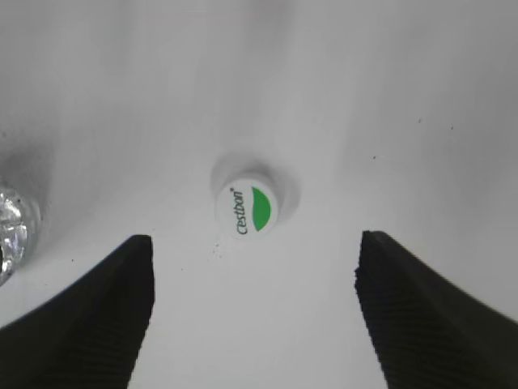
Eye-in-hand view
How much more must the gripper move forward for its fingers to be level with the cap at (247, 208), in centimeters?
7.0 cm in the pointing direction.

